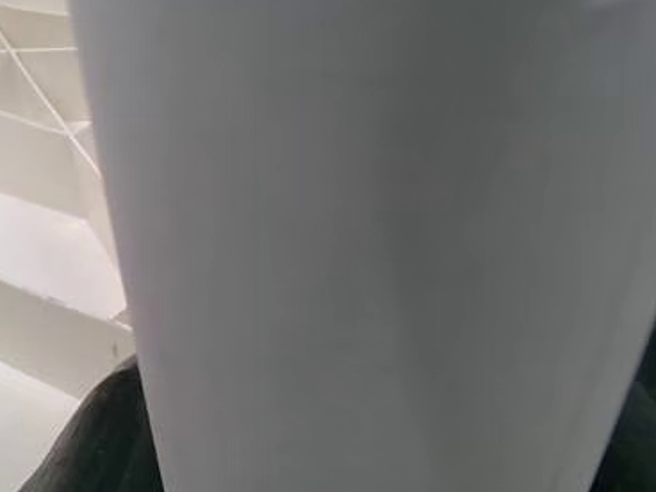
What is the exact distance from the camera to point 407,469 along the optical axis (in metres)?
0.051

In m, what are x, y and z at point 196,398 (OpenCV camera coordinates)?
(-0.010, 0.011, 0.053)

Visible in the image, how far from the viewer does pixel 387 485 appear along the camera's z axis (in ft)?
0.167

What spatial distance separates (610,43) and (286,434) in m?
0.033

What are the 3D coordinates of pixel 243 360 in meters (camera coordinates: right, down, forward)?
(-0.006, 0.008, 0.050)

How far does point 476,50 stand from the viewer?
44 millimetres

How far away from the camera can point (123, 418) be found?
0.206ft

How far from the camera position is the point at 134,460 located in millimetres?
59

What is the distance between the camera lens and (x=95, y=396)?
0.220ft

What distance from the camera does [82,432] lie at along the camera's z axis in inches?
2.44

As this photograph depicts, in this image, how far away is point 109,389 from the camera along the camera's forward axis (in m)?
0.067

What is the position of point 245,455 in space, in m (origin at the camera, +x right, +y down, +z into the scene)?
(-0.006, 0.015, 0.052)

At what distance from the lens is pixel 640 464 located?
60 mm
